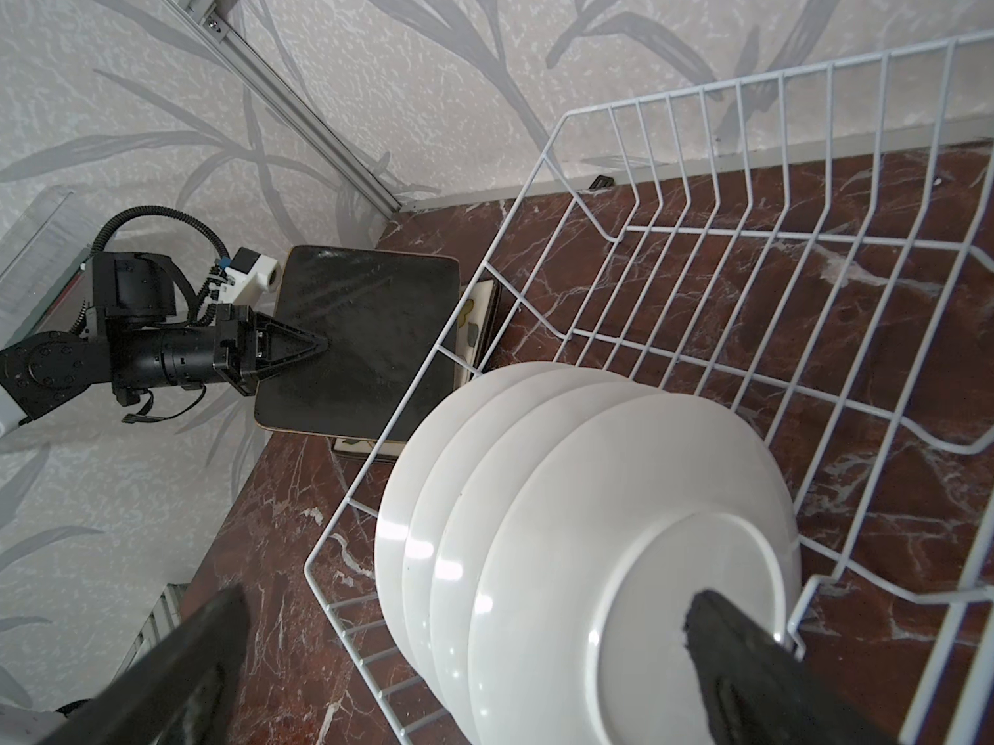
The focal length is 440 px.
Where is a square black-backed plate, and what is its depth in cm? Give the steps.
Location: (369, 298)
Endpoints: (348, 436), (367, 250)
Span in pixels = sqrt((367 - 348)**2 + (436 - 250)**2) = 187 px
Physical span ~ 19.3 cm
Depth = focal length * physical span / span in pixels = 440 * 19.3 / 187 = 45.4 cm
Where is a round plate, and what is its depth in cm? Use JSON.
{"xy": [663, 460], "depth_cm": 19.1}
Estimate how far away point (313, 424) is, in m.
0.46
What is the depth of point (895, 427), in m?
0.26
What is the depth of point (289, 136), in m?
0.75
